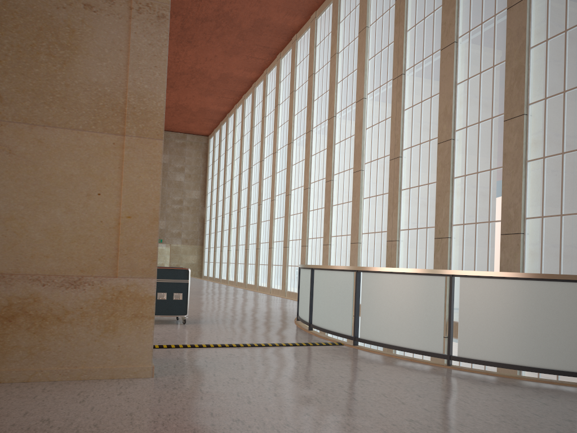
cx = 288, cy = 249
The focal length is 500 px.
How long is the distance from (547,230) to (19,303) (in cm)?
1299

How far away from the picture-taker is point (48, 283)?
22.6 feet

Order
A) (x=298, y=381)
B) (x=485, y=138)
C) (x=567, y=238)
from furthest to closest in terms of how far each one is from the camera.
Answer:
(x=485, y=138)
(x=567, y=238)
(x=298, y=381)

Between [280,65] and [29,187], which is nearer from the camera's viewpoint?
[29,187]

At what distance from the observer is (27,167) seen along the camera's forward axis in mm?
6852

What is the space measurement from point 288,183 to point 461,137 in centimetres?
1729

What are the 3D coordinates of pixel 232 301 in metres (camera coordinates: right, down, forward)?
(-2.50, 2.35, 22.25)

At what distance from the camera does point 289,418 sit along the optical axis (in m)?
5.66

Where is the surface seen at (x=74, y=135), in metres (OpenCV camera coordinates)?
(-3.04, -1.61, 7.06)

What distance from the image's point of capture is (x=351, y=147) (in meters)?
25.4

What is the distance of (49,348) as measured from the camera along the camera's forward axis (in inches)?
271

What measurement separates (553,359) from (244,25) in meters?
30.4

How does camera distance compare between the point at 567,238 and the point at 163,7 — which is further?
the point at 567,238

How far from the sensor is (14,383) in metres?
6.66

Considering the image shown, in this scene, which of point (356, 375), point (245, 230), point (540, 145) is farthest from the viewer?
point (245, 230)

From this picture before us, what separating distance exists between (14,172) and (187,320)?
27.6 ft

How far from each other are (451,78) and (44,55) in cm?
1473

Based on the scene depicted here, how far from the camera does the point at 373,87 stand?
77.2 ft

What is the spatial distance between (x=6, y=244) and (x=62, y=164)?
1.33m

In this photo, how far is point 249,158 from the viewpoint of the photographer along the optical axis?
4331 centimetres

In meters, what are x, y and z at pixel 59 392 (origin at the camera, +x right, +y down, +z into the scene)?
(-2.90, 1.82, 6.31)

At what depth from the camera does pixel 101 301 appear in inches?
280

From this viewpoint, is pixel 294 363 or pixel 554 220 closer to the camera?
pixel 294 363
